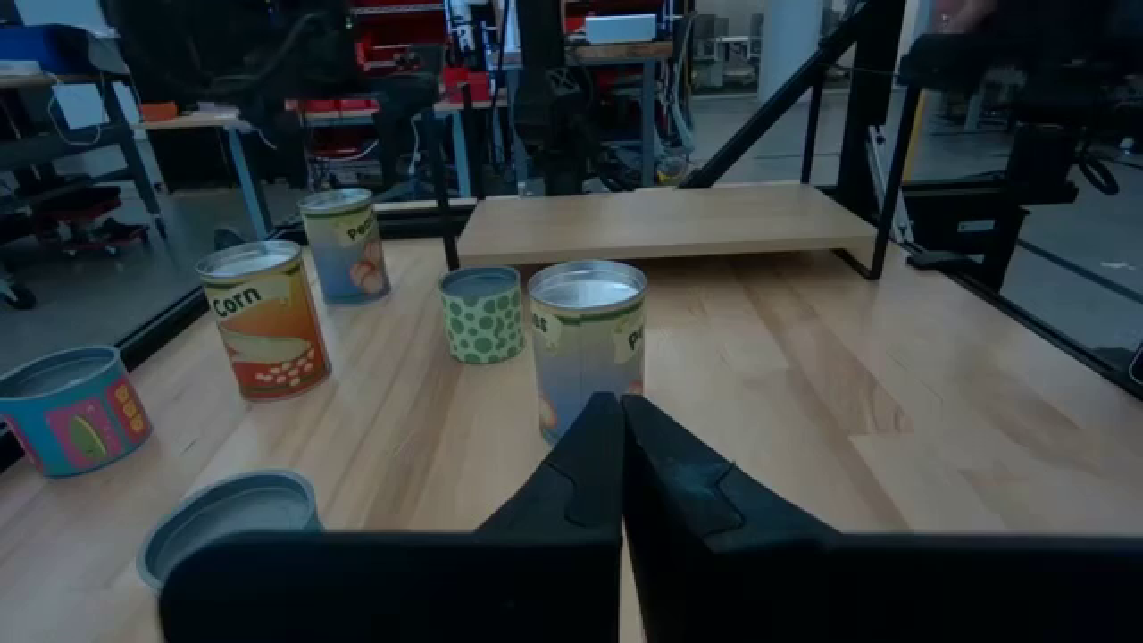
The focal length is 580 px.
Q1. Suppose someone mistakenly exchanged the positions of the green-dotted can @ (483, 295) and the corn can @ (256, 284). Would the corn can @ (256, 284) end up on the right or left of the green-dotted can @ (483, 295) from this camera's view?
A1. Right

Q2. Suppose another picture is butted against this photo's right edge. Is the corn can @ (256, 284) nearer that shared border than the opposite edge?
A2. No

